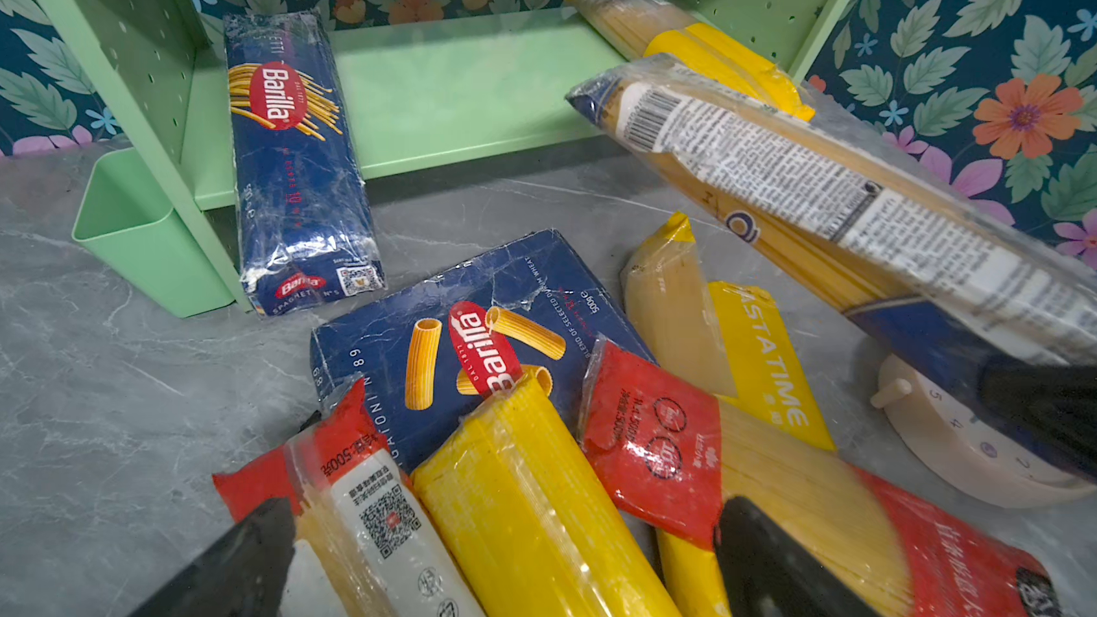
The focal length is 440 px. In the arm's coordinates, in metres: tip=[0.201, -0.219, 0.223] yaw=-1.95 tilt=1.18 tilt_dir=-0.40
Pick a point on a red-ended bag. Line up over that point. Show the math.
Red-ended bag: at (356, 507)
Where the gripper would land: (484, 609)
Offset right in the picture ≈ -0.063 m
Offset up in the picture ≈ 0.035 m
Picture right, in the arm's axes = (cos(yaw), sin(yaw)) = (cos(-1.95), sin(-1.95)) = (-0.370, -0.929)
Picture up, in the arm's axes = (-sin(yaw), cos(yaw)) = (0.929, -0.370)
Move = offset right × picture right + offset up × picture up = -0.063 × (-0.370, -0.929) + 0.035 × (0.929, -0.370) = (0.056, 0.046) m
Goal = tip + move = (0.201, -0.219) + (0.056, 0.046) = (0.257, -0.173) m
Distance to move = √(0.056² + 0.046²) = 0.072 m
Lined up already (within 0.02 m)? 0.072 ≥ 0.02, so no
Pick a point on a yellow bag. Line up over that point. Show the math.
Yellow bag: at (537, 528)
Where the gripper would land: (484, 609)
Offset right in the picture ≈ 0.025 m
Offset up in the picture ≈ 0.029 m
Picture right, in the arm's axes = (cos(yaw), sin(yaw)) = (cos(-1.95), sin(-1.95)) = (-0.370, -0.929)
Picture up, in the arm's axes = (-sin(yaw), cos(yaw)) = (0.929, -0.370)
Move = offset right × picture right + offset up × picture up = 0.025 × (-0.370, -0.929) + 0.029 × (0.929, -0.370) = (0.018, -0.034) m
Goal = tip + move = (0.201, -0.219) + (0.018, -0.034) = (0.219, -0.253) m
Distance to move = √(0.018² + (-0.034)²) = 0.038 m
Lined up already (within 0.02 m)? 0.038 ≥ 0.02, so no
